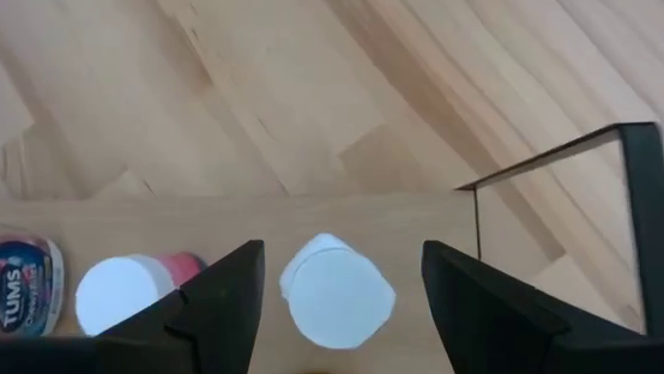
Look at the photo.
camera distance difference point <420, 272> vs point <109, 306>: 3.1 inches
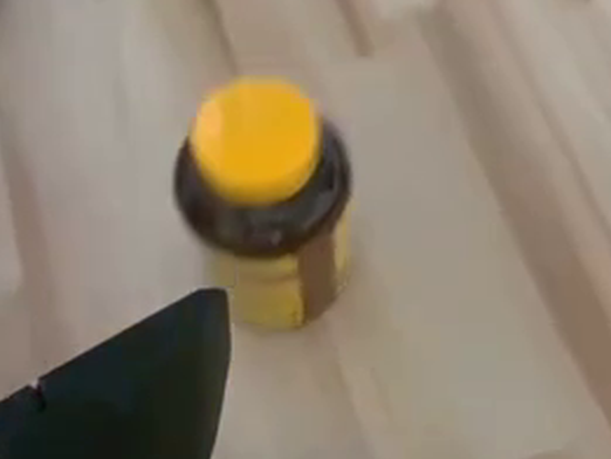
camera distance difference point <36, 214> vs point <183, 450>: 13.0 inches
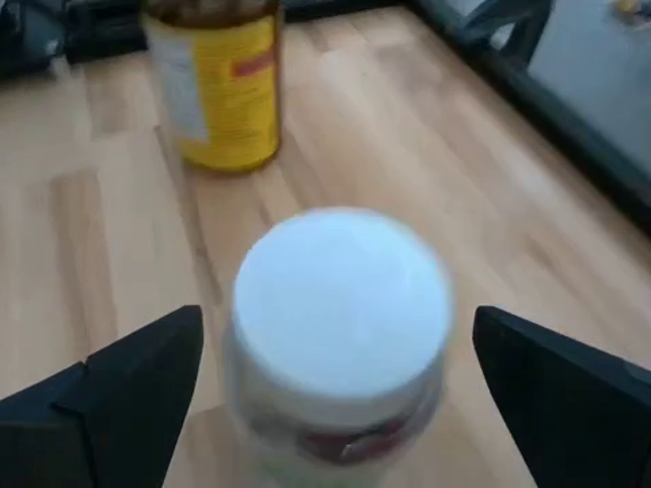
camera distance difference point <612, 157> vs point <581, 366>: 8.3 inches
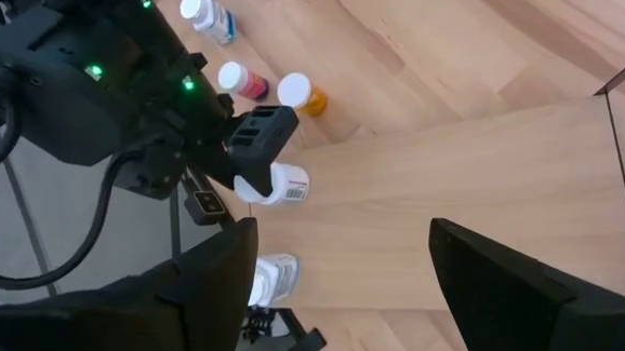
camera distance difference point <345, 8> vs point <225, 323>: 16.2 inches
